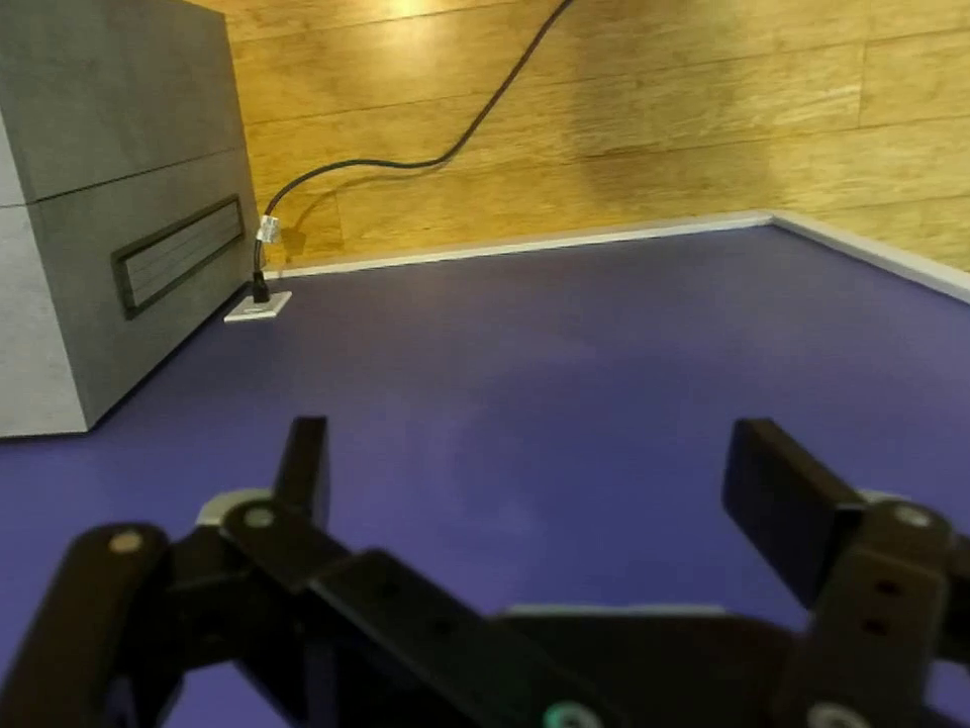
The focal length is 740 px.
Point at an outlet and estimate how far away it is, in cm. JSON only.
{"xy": [275, 302], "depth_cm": 115.2}
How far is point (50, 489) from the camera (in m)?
0.640
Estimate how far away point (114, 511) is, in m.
0.592
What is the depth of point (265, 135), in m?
1.328
